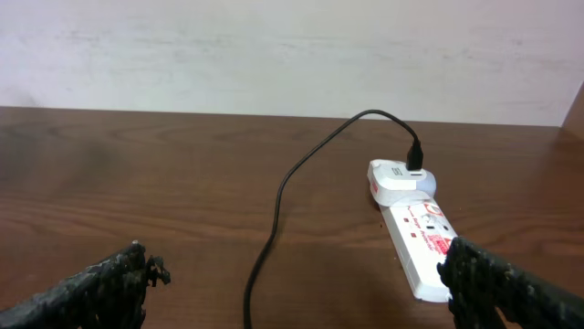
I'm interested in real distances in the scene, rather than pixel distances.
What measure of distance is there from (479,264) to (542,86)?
0.699m

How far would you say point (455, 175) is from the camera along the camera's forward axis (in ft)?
1.486

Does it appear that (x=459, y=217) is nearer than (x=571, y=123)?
Yes

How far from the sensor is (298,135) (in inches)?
21.64

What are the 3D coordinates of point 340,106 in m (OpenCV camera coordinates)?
(0.107, -0.117, 0.613)

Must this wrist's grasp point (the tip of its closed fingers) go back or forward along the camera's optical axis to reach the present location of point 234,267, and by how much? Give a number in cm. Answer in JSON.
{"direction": "forward", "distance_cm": 20.2}

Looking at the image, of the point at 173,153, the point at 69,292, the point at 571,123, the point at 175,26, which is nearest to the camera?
the point at 69,292

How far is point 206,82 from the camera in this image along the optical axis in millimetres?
590

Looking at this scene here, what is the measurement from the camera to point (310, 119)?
61.8cm

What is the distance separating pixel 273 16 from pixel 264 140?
22.0 centimetres

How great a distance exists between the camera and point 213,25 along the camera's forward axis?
1.751 ft

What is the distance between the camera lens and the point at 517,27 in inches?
20.75

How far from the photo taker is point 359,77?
1.901 ft

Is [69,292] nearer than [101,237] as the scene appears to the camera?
Yes

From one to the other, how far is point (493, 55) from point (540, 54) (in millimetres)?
87

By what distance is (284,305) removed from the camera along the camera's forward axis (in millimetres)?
262

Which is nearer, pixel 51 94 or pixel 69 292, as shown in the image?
pixel 69 292

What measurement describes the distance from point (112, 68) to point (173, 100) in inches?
4.97

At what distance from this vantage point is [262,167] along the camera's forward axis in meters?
0.454

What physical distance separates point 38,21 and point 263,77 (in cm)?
41.8

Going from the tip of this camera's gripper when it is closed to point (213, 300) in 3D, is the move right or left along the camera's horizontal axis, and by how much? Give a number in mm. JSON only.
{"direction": "left", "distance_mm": 68}

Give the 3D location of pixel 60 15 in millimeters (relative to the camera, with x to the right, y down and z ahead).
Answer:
(-412, -266, 528)

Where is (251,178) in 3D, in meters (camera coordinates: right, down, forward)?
(-0.055, 0.023, 0.430)

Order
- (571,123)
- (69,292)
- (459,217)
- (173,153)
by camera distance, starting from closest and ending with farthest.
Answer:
(69,292) → (459,217) → (173,153) → (571,123)

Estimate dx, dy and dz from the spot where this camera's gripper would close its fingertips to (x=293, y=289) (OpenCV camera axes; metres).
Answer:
(0.004, 0.083, 0.182)

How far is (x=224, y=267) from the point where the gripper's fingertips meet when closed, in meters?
0.223

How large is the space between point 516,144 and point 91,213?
0.697 metres
